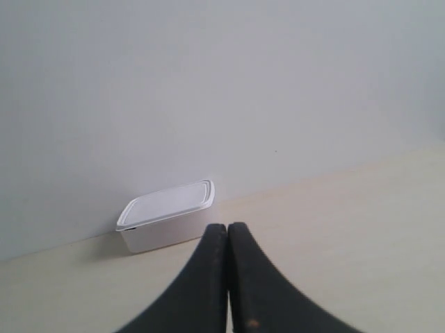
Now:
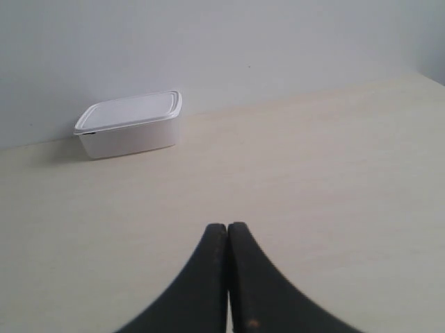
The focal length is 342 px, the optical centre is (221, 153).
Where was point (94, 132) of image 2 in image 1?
[134, 228]
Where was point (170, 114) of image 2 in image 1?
[204, 204]
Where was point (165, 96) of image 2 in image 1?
[199, 186]
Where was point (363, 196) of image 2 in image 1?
[411, 279]
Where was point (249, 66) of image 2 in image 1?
[275, 151]
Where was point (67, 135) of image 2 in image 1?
[109, 230]
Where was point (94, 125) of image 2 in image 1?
[134, 220]
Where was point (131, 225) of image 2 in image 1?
hidden
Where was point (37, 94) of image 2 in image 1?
[83, 194]
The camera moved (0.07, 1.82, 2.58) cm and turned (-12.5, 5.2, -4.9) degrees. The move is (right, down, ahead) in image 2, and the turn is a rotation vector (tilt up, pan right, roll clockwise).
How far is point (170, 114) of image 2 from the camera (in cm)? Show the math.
Same point in image 1: (204, 204)
Lens distortion: small
With the camera's turn undone = (204, 204) rotated by (12.5, -5.2, 4.9) degrees = (172, 126)
Shift in y = 126 - 114 = 12 px
Pixels from centre = 126 - 153 = -27 px
Depth = (focal length × move down - pixels from centre × move ahead) / shift = (342 × 1.82 - (-27) × 2.58) / 12 = (622.44 - (-69.66)) / 12 = 692.1 / 12 = 57.7 cm
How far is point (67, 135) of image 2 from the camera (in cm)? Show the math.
Same point in image 1: (109, 230)
Lens distortion: small
With the camera's turn undone = (109, 230) rotated by (12.5, -5.2, 4.9) degrees = (73, 144)
Shift in y = 144 - 135 = 9 px, too small to triangulate
Depth by eye ≈ 72.6 cm
